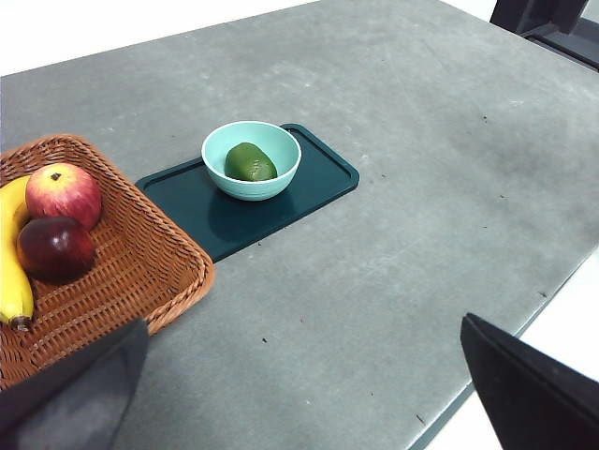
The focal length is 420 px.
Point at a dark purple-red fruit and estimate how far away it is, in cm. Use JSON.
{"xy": [55, 247], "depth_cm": 39.4}
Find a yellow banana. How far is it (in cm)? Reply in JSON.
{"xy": [14, 272], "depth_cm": 39.4}
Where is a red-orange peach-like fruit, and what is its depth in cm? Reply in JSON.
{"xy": [62, 194], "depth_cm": 42.6}
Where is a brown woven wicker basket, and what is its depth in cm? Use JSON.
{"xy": [141, 272], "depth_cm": 44.7}
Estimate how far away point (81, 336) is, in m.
0.395
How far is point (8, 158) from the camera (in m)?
0.471
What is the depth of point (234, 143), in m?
0.562
